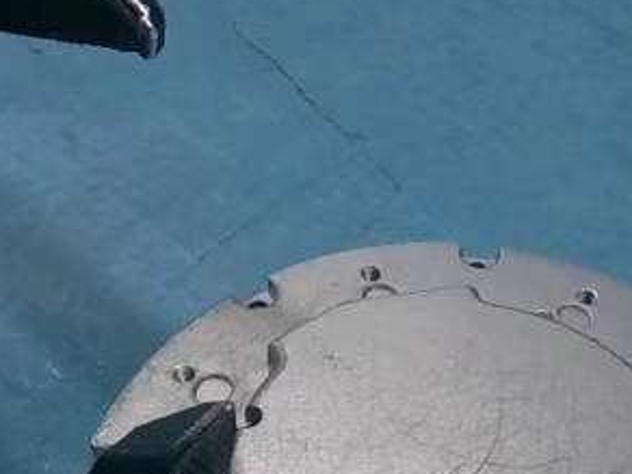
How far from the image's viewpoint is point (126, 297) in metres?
0.170

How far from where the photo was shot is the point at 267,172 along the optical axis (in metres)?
0.197

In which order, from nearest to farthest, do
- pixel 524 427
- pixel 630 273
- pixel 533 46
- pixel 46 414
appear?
pixel 524 427 < pixel 46 414 < pixel 630 273 < pixel 533 46

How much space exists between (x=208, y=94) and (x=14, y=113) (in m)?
0.046

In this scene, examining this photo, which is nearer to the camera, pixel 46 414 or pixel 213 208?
pixel 46 414

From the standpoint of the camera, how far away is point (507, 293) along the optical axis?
0.404 feet

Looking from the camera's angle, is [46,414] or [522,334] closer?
[522,334]

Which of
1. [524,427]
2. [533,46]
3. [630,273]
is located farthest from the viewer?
[533,46]

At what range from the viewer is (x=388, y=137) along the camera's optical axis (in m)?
0.207

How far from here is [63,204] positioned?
18.8 centimetres

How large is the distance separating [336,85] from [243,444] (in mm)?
138

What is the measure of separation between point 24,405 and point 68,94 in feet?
0.298

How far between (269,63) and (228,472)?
14.9 centimetres

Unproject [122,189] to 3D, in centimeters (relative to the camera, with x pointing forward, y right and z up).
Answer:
(19.2, -4.2, 1.0)

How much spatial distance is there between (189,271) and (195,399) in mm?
67

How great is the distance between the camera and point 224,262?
17.6 cm

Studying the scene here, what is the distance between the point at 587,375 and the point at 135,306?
9.5cm

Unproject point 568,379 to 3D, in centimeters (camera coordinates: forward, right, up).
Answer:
(10.3, 3.1, -1.8)

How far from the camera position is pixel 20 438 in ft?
0.482

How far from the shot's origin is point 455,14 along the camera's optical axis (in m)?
0.244

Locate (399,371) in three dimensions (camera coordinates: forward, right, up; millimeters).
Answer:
(105, 10, -17)

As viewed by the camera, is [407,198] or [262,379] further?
[407,198]

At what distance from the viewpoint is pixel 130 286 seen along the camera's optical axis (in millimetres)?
171
